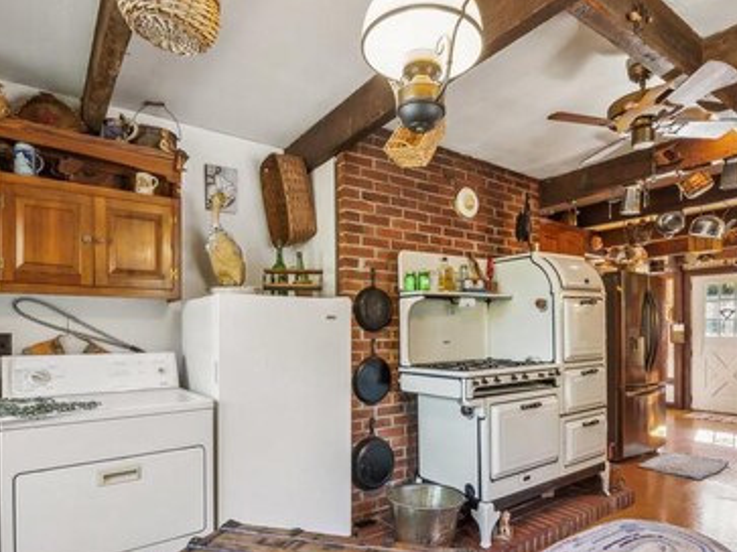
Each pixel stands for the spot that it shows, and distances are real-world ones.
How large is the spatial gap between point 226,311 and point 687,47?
2425mm

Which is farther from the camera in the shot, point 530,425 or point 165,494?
point 530,425

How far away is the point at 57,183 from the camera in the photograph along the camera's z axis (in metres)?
2.37

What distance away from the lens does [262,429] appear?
2459 millimetres

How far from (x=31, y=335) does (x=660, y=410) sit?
527 centimetres

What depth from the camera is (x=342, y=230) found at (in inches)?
124

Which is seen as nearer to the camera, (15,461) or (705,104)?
(15,461)

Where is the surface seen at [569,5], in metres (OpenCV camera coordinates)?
(0.69, -0.91, 1.81)

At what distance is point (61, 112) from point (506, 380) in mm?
2697

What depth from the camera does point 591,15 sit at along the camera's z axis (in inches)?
76.7

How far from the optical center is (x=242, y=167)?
3.24 meters

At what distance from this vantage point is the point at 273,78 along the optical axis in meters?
2.62

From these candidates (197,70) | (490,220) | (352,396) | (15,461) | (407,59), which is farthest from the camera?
(490,220)

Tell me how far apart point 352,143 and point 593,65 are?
50.7 inches

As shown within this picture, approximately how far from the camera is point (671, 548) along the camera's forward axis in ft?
8.59

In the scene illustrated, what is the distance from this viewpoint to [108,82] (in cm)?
227

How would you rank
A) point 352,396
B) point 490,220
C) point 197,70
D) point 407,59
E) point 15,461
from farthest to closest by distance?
point 490,220 > point 352,396 > point 197,70 > point 15,461 > point 407,59

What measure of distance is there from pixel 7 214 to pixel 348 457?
1992 mm

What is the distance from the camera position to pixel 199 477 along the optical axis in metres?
2.22

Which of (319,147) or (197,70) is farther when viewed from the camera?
(319,147)

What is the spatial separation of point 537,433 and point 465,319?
1043 millimetres

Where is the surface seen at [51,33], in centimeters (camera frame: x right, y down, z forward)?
(-131, -99, 225)

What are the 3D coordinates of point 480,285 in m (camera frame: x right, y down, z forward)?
(0.79, 0.08, 3.48)
